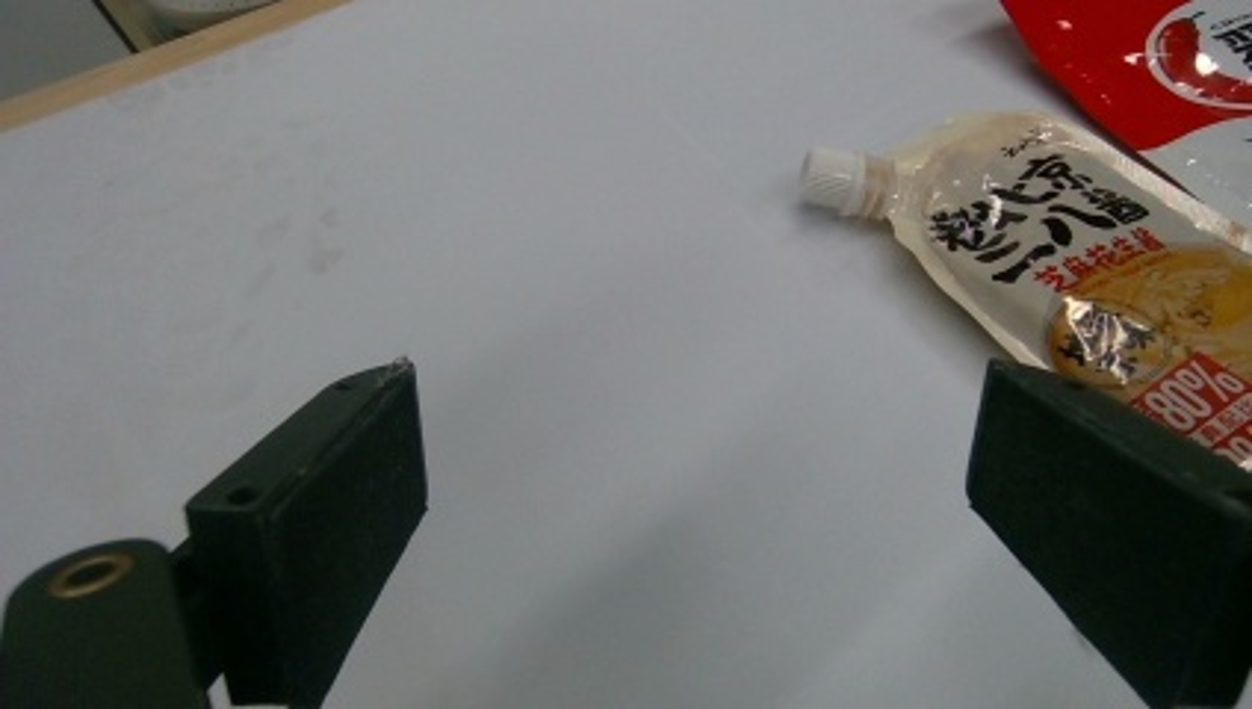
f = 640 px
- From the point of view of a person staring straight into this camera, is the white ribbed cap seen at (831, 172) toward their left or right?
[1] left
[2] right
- [1] left
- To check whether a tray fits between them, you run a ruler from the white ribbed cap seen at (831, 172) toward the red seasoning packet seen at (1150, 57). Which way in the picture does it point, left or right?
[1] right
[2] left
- [1] right
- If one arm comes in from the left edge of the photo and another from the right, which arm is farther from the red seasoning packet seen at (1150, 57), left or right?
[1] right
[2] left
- [2] left
